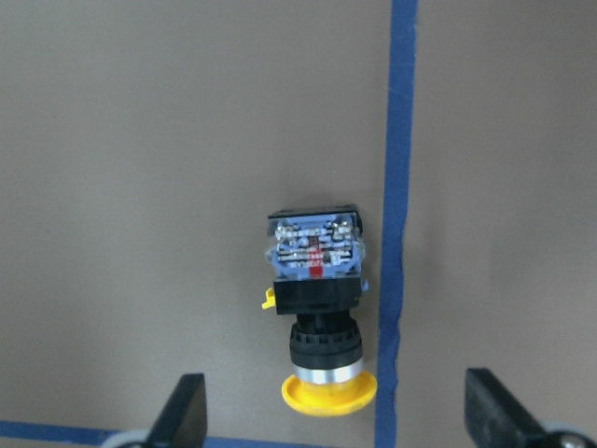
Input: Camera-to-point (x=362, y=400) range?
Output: approx. 166 mm
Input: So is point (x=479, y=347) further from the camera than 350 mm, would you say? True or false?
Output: false
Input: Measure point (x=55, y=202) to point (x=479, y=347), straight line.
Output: approx. 199 mm
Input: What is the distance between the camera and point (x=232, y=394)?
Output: approx. 204 mm
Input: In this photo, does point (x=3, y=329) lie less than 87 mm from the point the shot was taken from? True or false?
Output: false
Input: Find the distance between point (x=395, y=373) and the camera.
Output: approx. 192 mm
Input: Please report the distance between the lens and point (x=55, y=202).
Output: approx. 196 mm
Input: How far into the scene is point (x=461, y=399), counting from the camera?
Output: approx. 191 mm
